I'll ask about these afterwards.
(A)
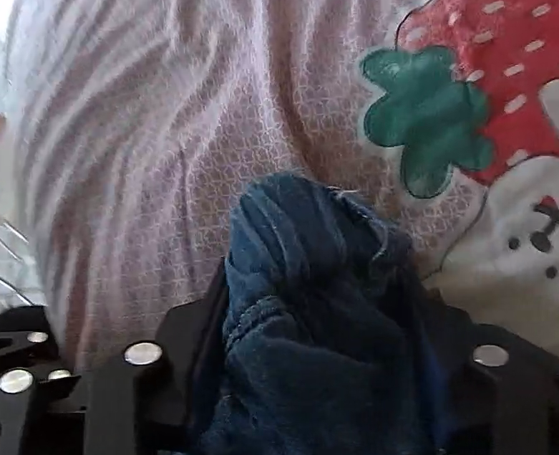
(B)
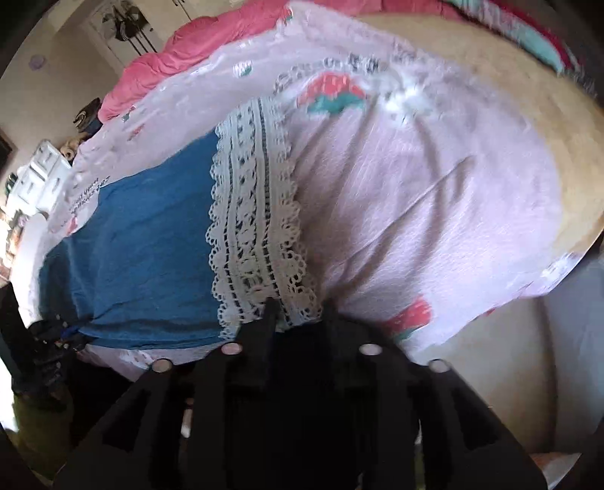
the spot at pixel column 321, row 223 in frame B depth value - 148 mm.
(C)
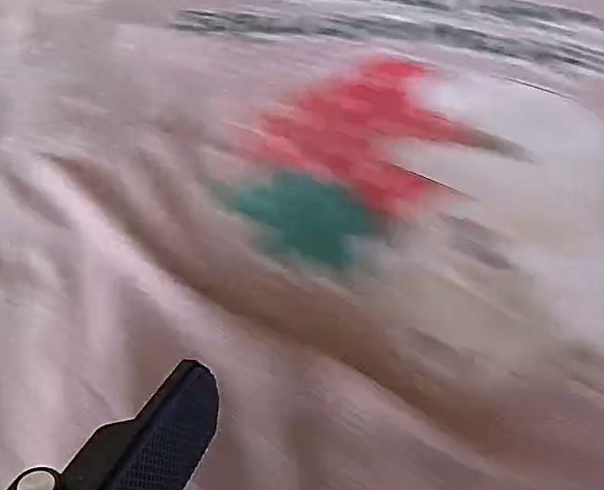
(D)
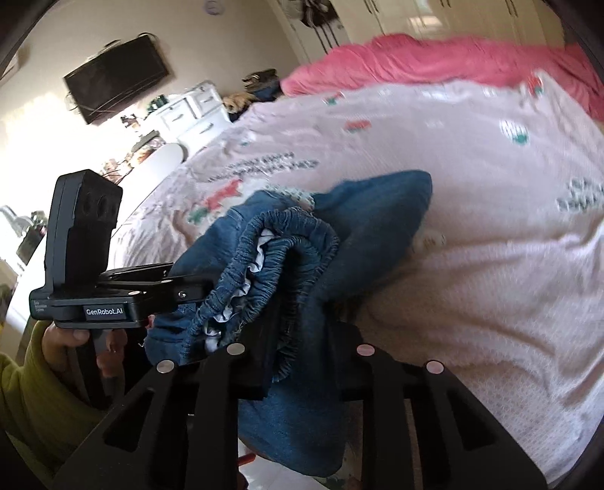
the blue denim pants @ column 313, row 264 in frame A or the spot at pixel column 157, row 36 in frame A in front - The blue denim pants @ column 313, row 264 in frame A.
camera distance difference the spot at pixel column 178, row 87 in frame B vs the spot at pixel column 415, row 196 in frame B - 311 mm.
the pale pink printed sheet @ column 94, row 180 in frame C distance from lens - 207 mm.
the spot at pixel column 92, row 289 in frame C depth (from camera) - 175 mm.
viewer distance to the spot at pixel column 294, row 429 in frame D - 87 mm.
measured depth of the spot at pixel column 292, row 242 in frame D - 129 mm.
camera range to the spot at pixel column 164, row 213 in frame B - 196 mm.
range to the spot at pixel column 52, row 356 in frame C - 165 mm.
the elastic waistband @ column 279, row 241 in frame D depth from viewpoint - 127 mm.
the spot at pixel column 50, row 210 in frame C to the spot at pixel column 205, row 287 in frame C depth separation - 29 mm.
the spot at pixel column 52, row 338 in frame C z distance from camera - 168 mm.
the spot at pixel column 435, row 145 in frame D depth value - 266 mm.
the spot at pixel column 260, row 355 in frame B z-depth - 76 mm.
